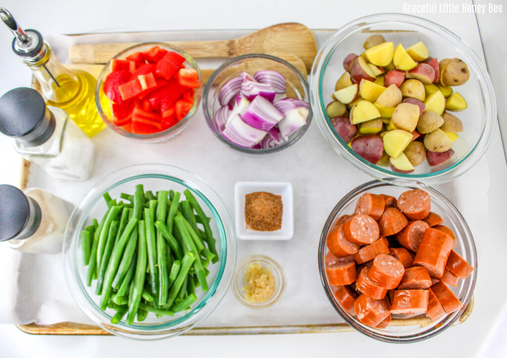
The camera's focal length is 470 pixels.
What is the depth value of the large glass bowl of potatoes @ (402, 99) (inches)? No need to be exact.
18in.
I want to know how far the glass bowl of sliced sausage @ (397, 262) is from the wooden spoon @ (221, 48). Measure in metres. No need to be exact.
0.30m.
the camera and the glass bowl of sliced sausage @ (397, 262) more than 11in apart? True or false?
True.
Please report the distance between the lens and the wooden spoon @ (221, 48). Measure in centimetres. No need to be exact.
53cm.
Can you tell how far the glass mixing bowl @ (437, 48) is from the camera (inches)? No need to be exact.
20in.
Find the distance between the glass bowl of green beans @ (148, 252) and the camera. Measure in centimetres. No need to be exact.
42cm.
